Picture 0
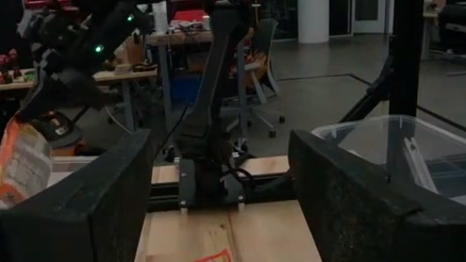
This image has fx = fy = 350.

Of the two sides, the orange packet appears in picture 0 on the left.
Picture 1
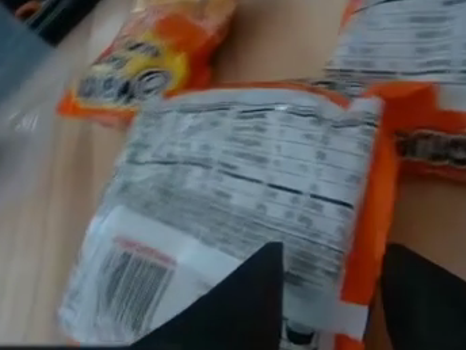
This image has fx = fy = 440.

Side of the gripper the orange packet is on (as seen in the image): left
